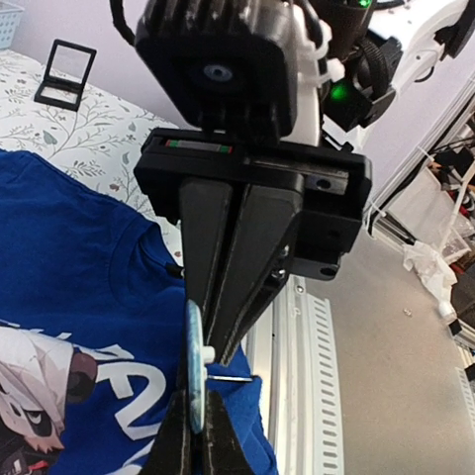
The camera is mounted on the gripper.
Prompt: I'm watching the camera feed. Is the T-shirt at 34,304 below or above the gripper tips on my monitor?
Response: above

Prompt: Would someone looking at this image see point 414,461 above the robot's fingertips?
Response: no

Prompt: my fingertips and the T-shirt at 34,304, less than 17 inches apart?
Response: yes

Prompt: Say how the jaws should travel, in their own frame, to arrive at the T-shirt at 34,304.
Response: left by 4.7 inches, then down by 2.3 inches, then forward by 4.7 inches

